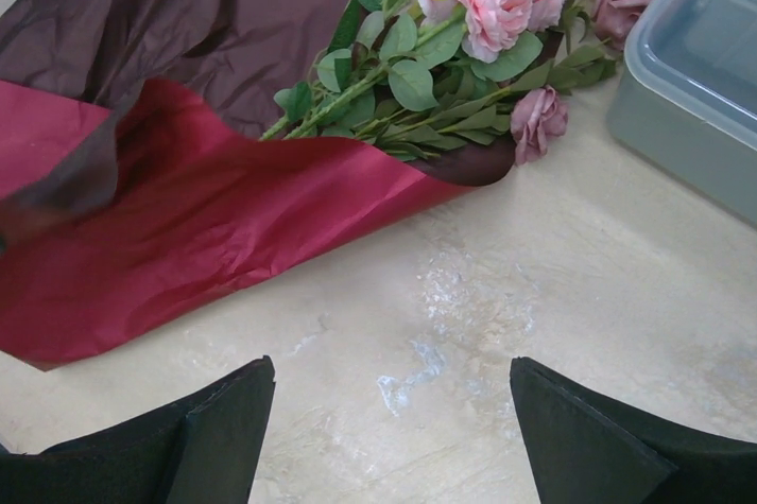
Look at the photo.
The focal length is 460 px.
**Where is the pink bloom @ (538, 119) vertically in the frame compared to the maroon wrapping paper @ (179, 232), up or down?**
up

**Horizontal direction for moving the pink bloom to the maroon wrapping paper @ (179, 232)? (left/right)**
left

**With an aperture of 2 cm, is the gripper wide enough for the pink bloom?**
no

